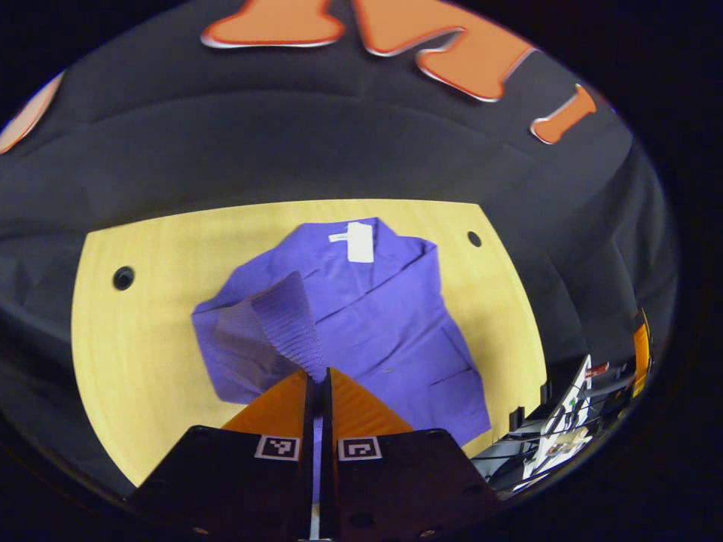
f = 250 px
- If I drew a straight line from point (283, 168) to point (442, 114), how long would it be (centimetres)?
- 29.8 centimetres.
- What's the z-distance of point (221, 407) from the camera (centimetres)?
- 27.7 centimetres.
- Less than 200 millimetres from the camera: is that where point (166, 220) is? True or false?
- False.
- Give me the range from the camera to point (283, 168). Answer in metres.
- 0.370 metres.
